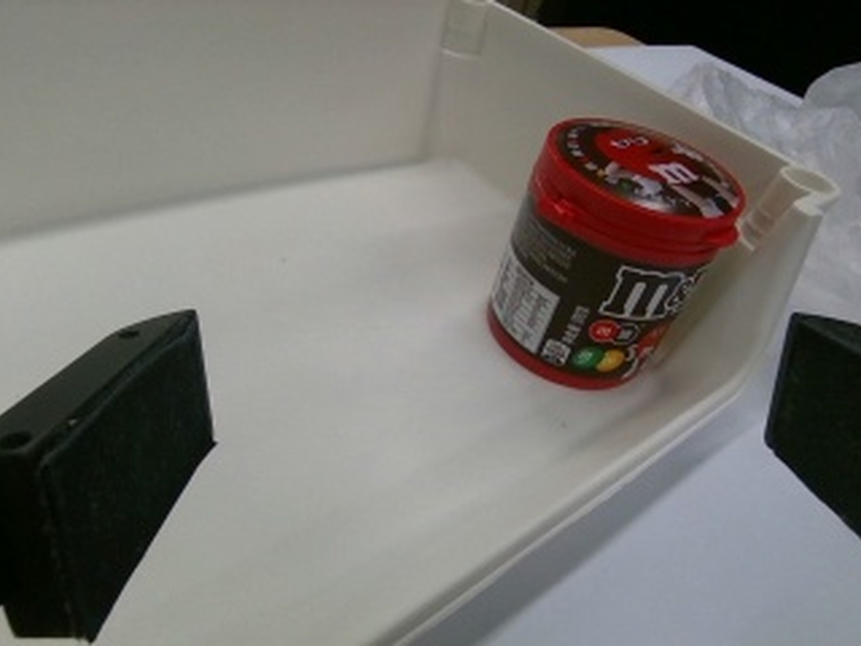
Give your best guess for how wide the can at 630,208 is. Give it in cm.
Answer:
Around 6.0 centimetres across.
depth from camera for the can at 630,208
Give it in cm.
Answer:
16.2 centimetres or so.
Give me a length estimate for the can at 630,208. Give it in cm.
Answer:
That's around 9.1 centimetres.
